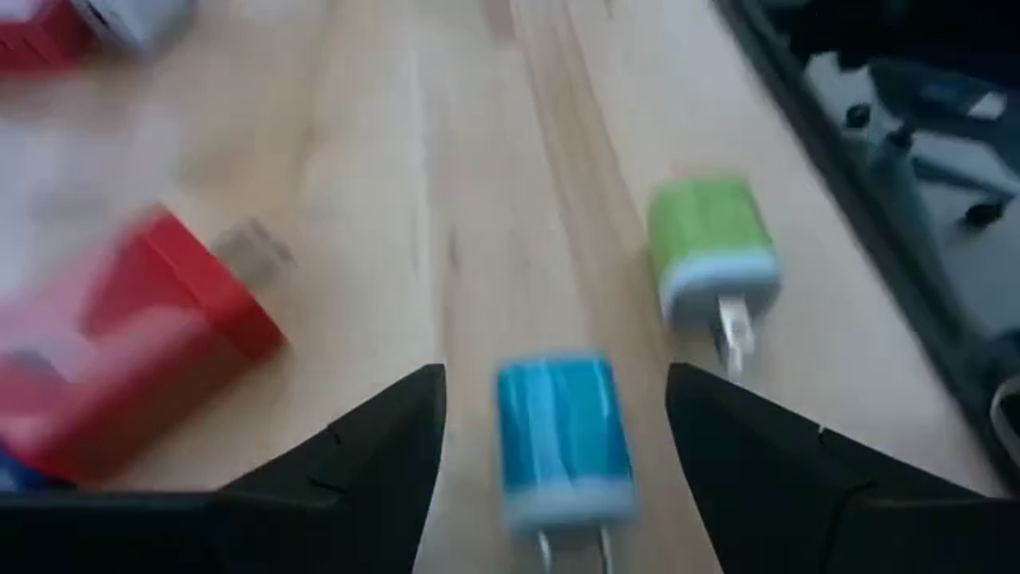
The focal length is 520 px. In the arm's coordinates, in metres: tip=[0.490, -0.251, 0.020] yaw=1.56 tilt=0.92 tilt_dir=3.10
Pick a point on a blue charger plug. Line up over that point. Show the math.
Blue charger plug: pixel (558, 434)
Where the gripper would land: (559, 392)
Gap right in the image ≈ -0.001 m
Gap up in the image ≈ -0.009 m
Image right, in the arm's axes = (cos(yaw), sin(yaw)) = (cos(1.56), sin(1.56)) = (0.011, 1.000)
Image up, in the arm's axes = (-sin(yaw), cos(yaw)) = (-1.000, 0.011)
Move = gap right × image right + gap up × image up = -0.001 × (0.011, 1.000) + (-0.009) × (-1.000, 0.011) = (0.009, -0.001) m
New position = tip + move = (0.490, -0.251) + (0.009, -0.001) = (0.499, -0.252) m
Length of the move = √(0.009² + (-0.001)²) = 0.009 m
Lined up to begin with (within 0.02 m)? 0.009 < 0.02, so yes
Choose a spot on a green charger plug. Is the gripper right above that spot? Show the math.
Green charger plug: pixel (711, 251)
Where the gripper would land: (559, 392)
Gap right in the image ≈ 0.041 m
Gap up in the image ≈ 0.037 m
Image right, in the arm's axes = (cos(yaw), sin(yaw)) = (cos(1.56), sin(1.56)) = (0.011, 1.000)
Image up, in the arm's axes = (-sin(yaw), cos(yaw)) = (-1.000, 0.011)
Move = gap right × image right + gap up × image up = 0.041 × (0.011, 1.000) + 0.037 × (-1.000, 0.011) = (-0.037, 0.041) m
New position = tip + move = (0.490, -0.251) + (-0.037, 0.041) = (0.453, -0.210) m
Length of the move = √((-0.037)² + 0.041²) = 0.055 m
Lined up (within 0.02 m)? 0.055 ≥ 0.02, so no
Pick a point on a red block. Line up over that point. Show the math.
Red block: pixel (136, 359)
Where the gripper would land: (559, 392)
Gap right in the image ≈ -0.096 m
Gap up in the image ≈ 0.007 m
Image right, in the arm's axes = (cos(yaw), sin(yaw)) = (cos(1.56), sin(1.56)) = (0.011, 1.000)
Image up, in the arm's axes = (-sin(yaw), cos(yaw)) = (-1.000, 0.011)
Move = gap right × image right + gap up × image up = -0.096 × (0.011, 1.000) + 0.007 × (-1.000, 0.011) = (-0.008, -0.096) m
New position = tip + move = (0.490, -0.251) + (-0.008, -0.096) = (0.482, -0.347) m
Length of the move = √((-0.008)² + (-0.096)²) = 0.096 m
Lined up to begin with (within 0.02 m)? 0.096 ≥ 0.02, so no
